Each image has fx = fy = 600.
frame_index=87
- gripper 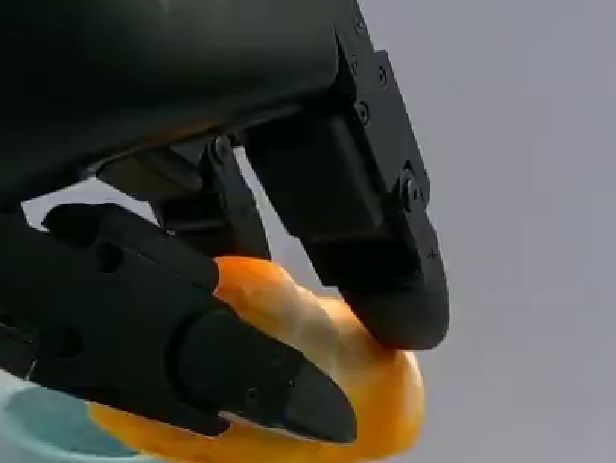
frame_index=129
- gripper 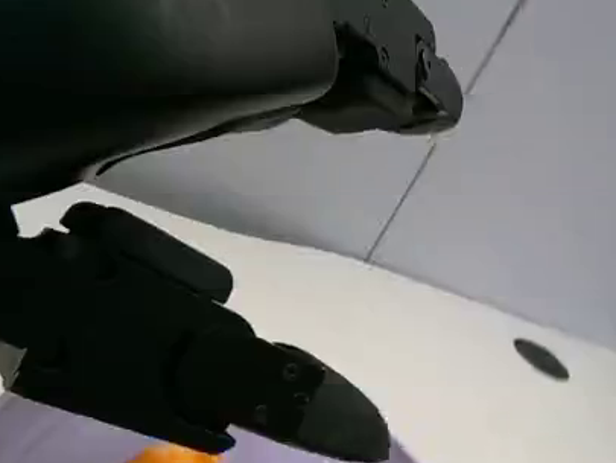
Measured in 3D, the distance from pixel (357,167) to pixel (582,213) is 19.0 cm.
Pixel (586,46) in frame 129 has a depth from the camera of 41.7 cm.
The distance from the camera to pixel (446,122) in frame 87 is 39.8 cm.
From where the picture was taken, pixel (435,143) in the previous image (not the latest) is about 40.0 cm away.
